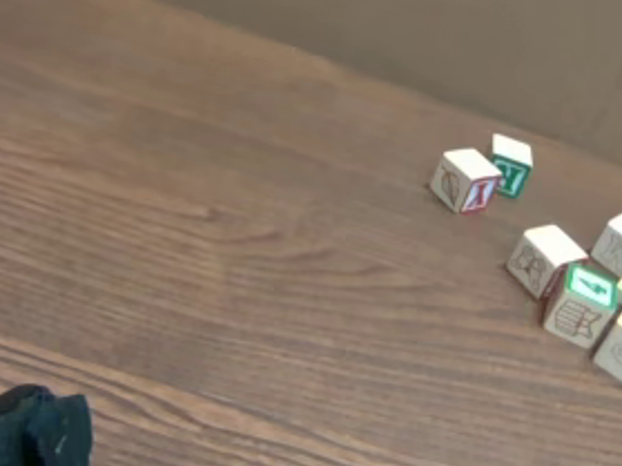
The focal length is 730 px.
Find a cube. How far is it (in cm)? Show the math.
Location: (464, 181)
Opposite edges: (438, 167), (492, 194)
Apparent size = sqrt((492 - 438)^2 + (194 - 167)^2) = 60 px
True size ≈ 4.0 cm
Distance from the camera = focal length * true size / apparent size = 730 * 4.0 / 60 = 48.7 cm
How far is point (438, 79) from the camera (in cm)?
64.0
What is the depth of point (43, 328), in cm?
29.2
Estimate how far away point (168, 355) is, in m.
0.30
